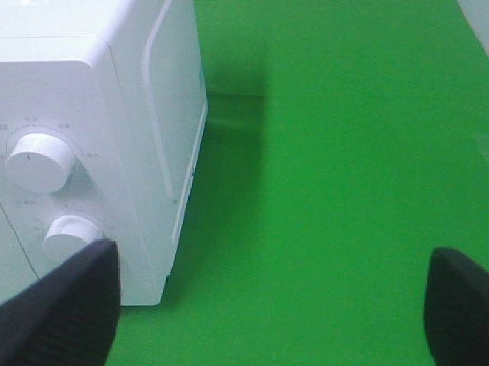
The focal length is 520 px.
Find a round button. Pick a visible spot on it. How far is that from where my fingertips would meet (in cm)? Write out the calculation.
Where the fingertips would meet: pixel (278, 280), depth: about 12.0 cm
Round button: pixel (39, 165), depth: about 31.8 cm
Forward = object depth - fingertip depth = 31.8 - 12.0 = 19.8 cm
Right of the fingertips: about -14.4 cm
Down from the fingertips: about -1.9 cm
Total distance = sqrt(forward^2 + right^2 + down^2) = sqrt(19.8^2 + (-14.4)^2 + (-1.9)^2) = 24.6 cm
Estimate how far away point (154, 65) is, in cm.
40.3
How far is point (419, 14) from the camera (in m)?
0.833
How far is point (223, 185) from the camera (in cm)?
55.5
